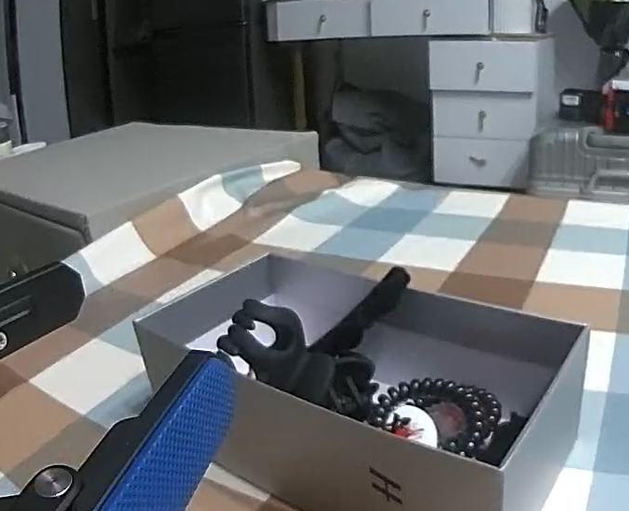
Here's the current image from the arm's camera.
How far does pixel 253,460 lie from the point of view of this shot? Its depth is about 23.3 centimetres.
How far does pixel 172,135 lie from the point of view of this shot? Its depth is about 81.5 centimetres.
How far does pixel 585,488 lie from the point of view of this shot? Its depth is about 21.1 centimetres.
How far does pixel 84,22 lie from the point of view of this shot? Its depth is about 251.4 centimetres.
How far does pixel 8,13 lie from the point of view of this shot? Its depth is about 272.5 centimetres.
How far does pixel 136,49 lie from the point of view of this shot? Its depth is about 239.0 centimetres.
